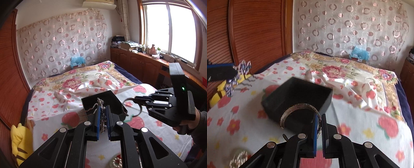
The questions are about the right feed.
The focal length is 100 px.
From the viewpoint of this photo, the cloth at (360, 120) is 0.22 meters away.
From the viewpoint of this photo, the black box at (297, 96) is 0.30 meters away.
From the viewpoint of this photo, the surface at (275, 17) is 0.94 meters away.
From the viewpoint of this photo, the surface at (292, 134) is 0.20 meters away.
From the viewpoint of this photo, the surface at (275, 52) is 1.16 meters away.
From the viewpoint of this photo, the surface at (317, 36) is 1.93 meters away.
